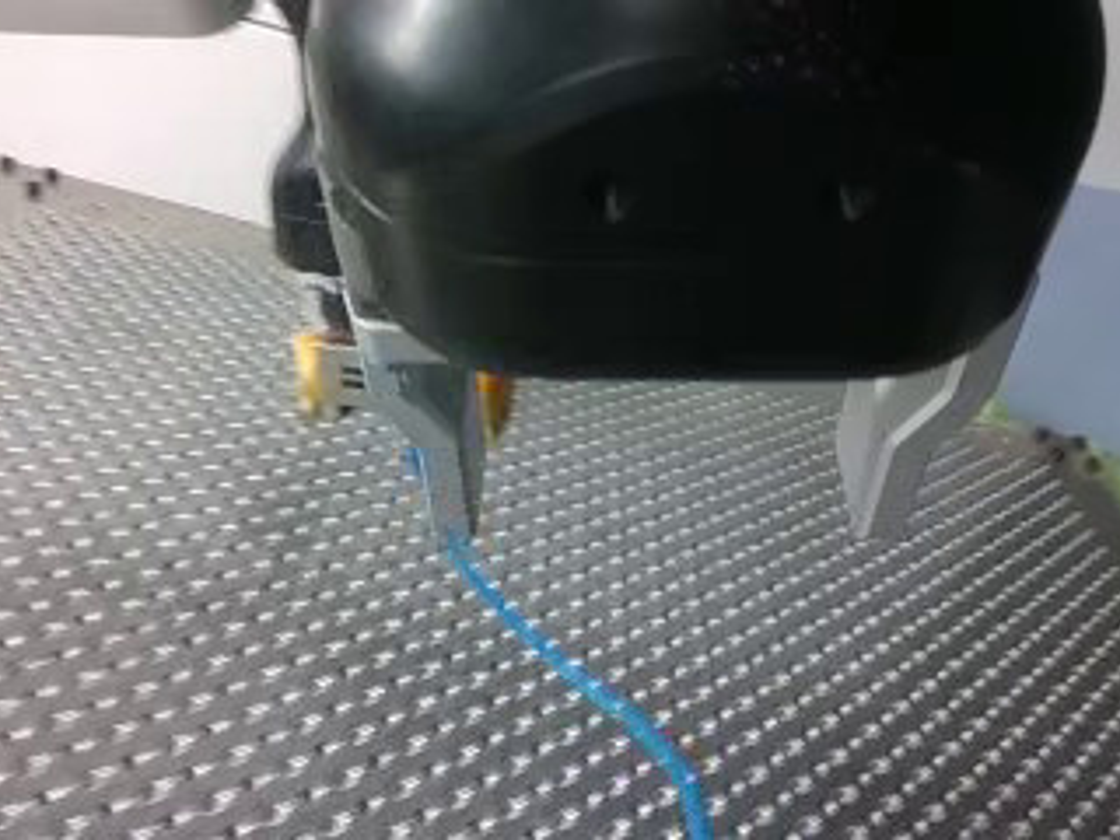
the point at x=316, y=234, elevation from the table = 8 inches
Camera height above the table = 12 inches
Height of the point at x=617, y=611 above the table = 0 inches
